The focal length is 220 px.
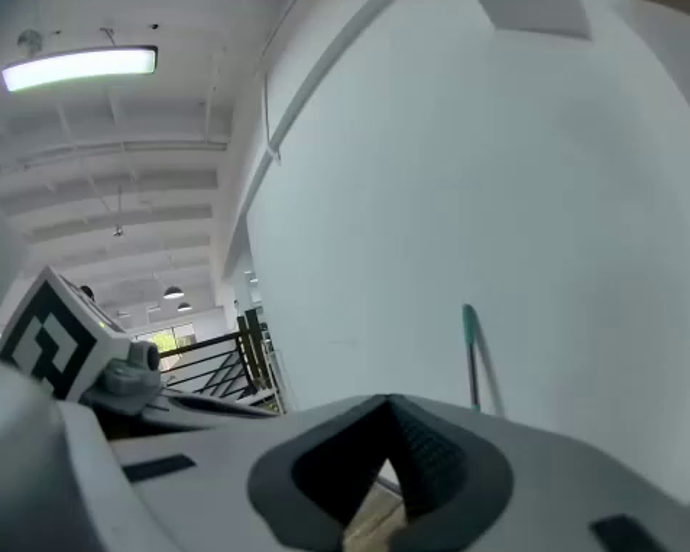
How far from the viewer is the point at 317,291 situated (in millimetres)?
1056

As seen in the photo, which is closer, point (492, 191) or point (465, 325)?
point (492, 191)

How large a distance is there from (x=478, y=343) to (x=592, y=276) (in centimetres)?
29.1

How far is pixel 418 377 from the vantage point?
0.61 metres

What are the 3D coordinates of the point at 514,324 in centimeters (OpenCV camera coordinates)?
(35.4, 10.4, 36.9)

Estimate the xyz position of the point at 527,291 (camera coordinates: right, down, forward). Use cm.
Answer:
(36.1, 3.0, 34.2)

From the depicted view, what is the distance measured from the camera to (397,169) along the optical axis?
579 millimetres

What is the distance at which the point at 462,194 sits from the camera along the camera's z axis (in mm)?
434

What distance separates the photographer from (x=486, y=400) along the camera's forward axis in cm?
42.8

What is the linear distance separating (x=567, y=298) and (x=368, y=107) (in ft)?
2.60

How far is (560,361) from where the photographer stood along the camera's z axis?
28.7 centimetres

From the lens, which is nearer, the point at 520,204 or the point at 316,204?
the point at 520,204

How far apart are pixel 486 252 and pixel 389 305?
348mm

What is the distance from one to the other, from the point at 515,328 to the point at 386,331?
40.8 cm

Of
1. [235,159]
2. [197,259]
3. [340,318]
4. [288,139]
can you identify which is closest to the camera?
[340,318]

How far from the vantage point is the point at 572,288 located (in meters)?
0.27

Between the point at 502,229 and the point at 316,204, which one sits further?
the point at 316,204

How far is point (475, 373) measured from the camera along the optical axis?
1.374 ft

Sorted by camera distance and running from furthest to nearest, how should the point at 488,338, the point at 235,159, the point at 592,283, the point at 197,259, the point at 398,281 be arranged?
the point at 197,259, the point at 235,159, the point at 398,281, the point at 488,338, the point at 592,283

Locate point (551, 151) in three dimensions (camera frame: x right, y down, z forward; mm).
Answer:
(373, -245, 263)

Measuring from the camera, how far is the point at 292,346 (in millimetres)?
1488

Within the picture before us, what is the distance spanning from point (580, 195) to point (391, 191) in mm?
474

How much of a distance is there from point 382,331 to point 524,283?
0.47 meters
